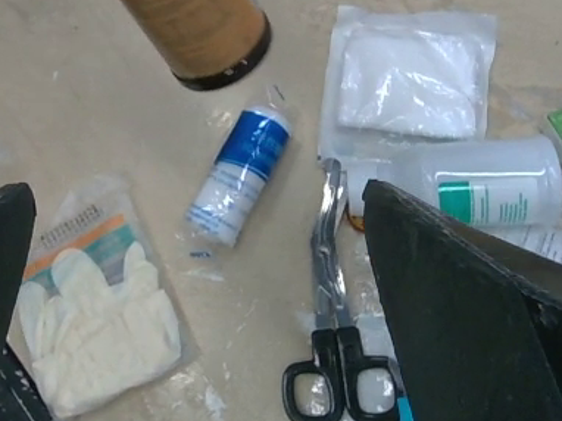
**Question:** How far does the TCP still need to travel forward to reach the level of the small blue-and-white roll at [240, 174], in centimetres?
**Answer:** Around 10.8 cm.

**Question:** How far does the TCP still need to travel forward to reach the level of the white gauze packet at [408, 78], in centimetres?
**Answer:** Around 15.4 cm.

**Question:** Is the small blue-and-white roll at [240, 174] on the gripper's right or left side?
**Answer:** Right.

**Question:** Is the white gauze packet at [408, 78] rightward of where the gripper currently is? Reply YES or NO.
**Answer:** YES.

